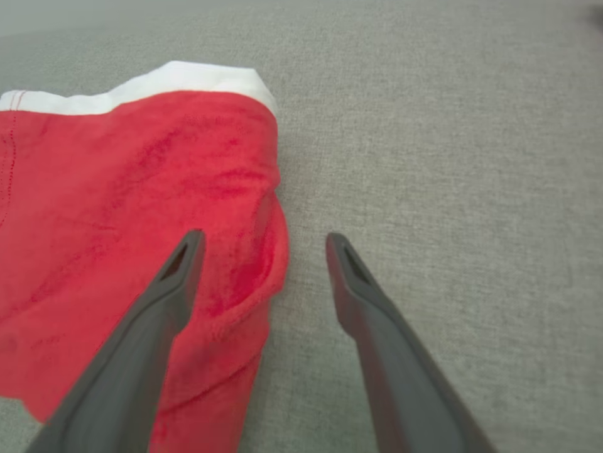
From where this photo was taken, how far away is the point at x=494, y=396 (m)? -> Depth: 0.12 m.
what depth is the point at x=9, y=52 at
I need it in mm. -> Roughly 302 mm.
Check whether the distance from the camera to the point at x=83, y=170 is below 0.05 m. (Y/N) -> N.
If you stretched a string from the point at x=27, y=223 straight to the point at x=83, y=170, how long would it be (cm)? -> I'd say 4 cm.
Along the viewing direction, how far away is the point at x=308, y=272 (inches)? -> Around 6 in.
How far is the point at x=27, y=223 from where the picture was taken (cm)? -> The camera is 13 cm from the point at x=27, y=223.
